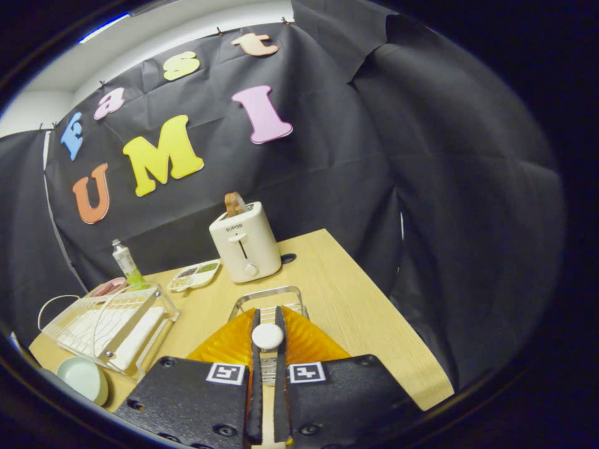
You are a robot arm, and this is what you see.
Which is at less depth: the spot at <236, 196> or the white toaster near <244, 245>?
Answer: the white toaster near <244, 245>
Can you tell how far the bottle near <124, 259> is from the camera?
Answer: 43.9 centimetres
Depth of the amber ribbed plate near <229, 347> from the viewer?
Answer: 7.9 centimetres
